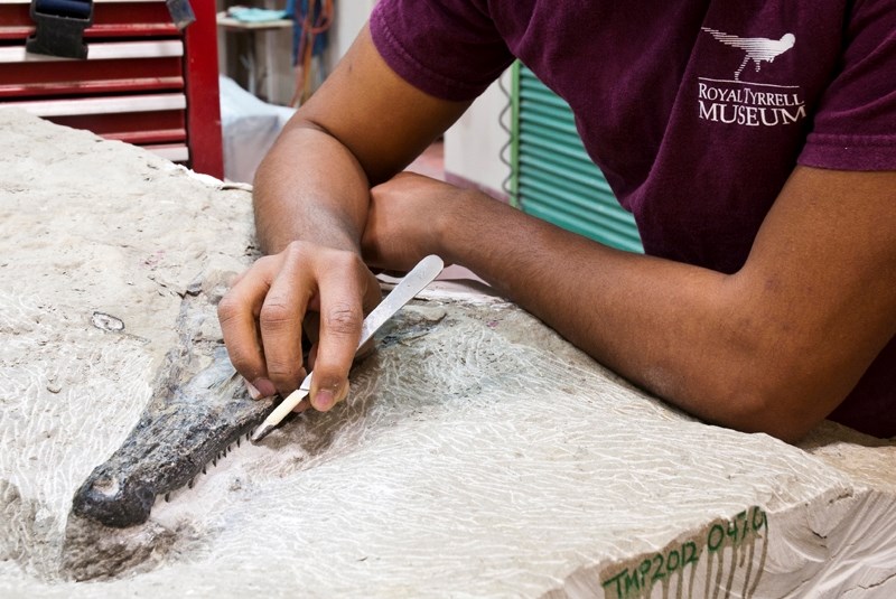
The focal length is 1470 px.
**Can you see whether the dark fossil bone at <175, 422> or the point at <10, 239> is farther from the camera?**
The point at <10, 239>

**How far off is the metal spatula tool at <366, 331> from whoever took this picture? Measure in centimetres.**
About 86.0 cm

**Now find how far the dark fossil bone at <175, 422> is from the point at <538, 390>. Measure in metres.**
About 0.213 m

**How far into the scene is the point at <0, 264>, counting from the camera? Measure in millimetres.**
About 962 mm

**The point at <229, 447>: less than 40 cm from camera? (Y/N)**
N

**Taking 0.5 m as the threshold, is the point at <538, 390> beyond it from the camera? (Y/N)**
Y

